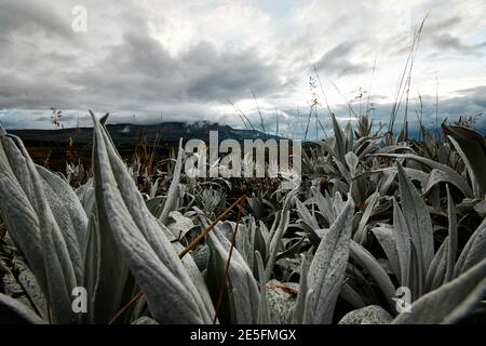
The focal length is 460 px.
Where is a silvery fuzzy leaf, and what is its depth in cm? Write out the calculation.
Position in the image: (142, 240)
Endpoints: (92, 115), (187, 322)
Size in the image = sqrt((187 - 92)^2 + (322 - 115)^2) = 228 px
True size: about 20.0 cm
Distance from the camera = focal length * true size / size in the image = 460 * 20.0 / 228 = 40.4 cm
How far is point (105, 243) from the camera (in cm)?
44.9
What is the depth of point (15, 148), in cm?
49.1
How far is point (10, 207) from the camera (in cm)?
46.3
